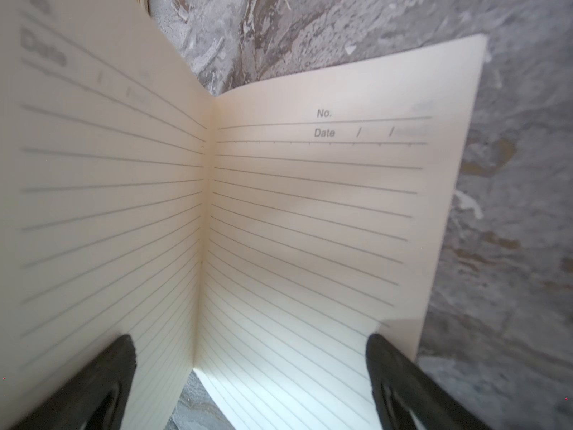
Q: depth of the spot at pixel (420, 289)
A: approximately 9.4 centimetres
Q: Checking: how far is the spot at pixel (409, 158) from my camera right now?
A: approximately 9.4 centimetres
Q: Checking: how far is the lined pages located at (295, 223) from my camera right now?
A: approximately 12.6 centimetres
